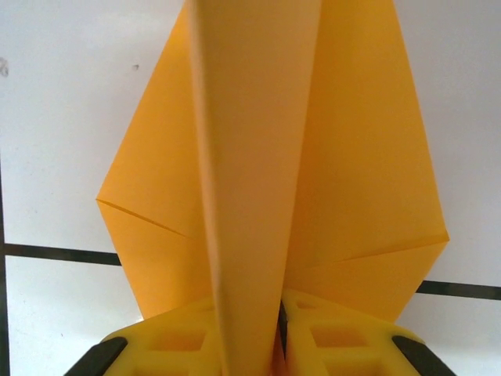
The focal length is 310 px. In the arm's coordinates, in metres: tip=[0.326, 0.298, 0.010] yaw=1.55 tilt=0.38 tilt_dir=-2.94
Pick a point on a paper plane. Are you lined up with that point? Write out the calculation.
Paper plane: at (258, 157)
Going straight down, the gripper lands at: (257, 305)
Gap right in the image ≈ 0.004 m
Gap up in the image ≈ 0.044 m
Image right, in the arm's axes = (cos(yaw), sin(yaw)) = (cos(1.55), sin(1.55)) = (0.021, 1.000)
Image up, in the arm's axes = (-sin(yaw), cos(yaw)) = (-1.000, 0.021)
Move = gap right * image right + gap up * image up = 0.004 * (0.021, 1.000) + 0.044 * (-1.000, 0.021) = (-0.044, 0.005) m
New position = tip + move = (0.326, 0.298) + (-0.044, 0.005) = (0.282, 0.303) m
Distance to move = sqrt((-0.044)^2 + 0.005^2) = 0.044 m
Lined up (within 0.02 m)? 0.044 >= 0.02, so no
